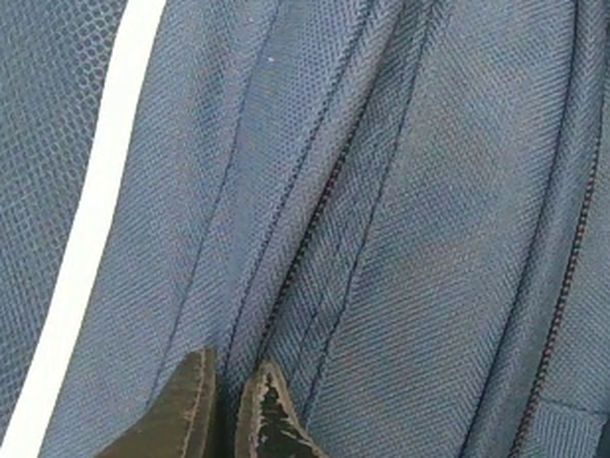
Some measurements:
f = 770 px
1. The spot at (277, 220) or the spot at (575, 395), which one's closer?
the spot at (277, 220)
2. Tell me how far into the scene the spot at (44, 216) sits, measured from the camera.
about 164mm
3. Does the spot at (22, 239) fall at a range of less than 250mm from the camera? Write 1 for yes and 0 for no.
1
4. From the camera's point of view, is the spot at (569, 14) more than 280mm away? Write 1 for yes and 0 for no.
0
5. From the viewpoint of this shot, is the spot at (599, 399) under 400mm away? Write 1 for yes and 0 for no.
1
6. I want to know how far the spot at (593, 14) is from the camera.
about 153mm
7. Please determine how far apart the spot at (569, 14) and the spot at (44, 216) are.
about 116mm
